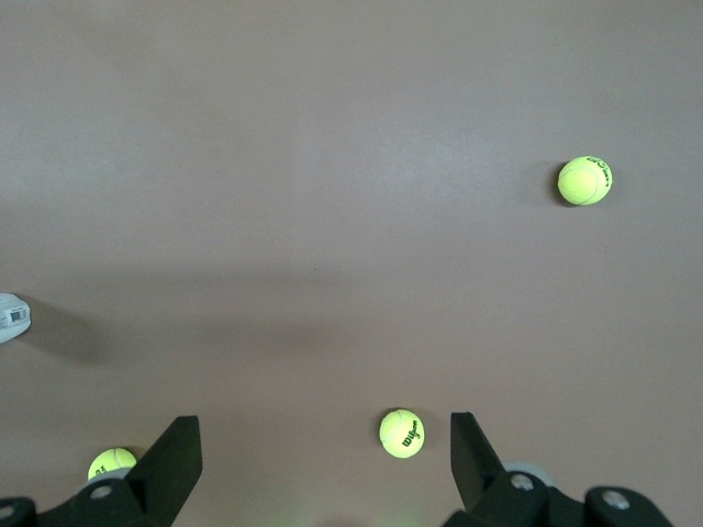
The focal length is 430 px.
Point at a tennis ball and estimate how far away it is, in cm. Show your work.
Position in the image: (584, 183)
Endpoints: (585, 156), (585, 204)
Apparent span = 204 - 156 = 48 px
True span ~ 6.5 cm
Depth = focal length * true span / apparent span = 430 * 6.5 / 48 = 58.2 cm
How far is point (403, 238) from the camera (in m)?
0.643
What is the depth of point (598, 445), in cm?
67.7
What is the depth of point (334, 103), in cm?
61.9
